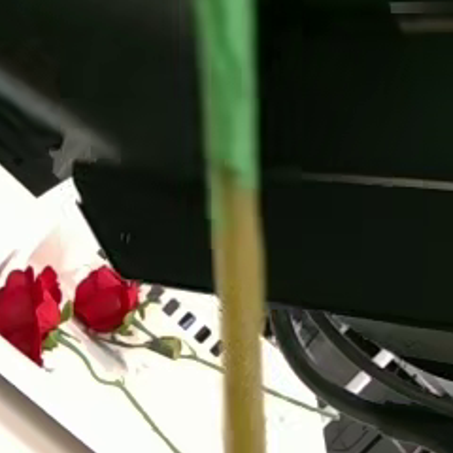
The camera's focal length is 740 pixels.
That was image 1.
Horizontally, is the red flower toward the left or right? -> left
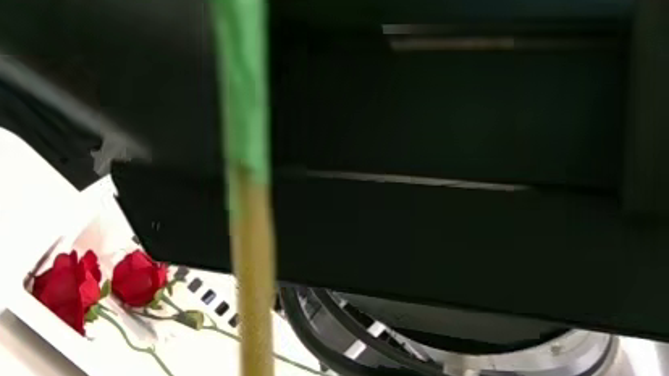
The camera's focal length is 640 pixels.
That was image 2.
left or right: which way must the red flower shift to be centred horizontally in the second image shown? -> right
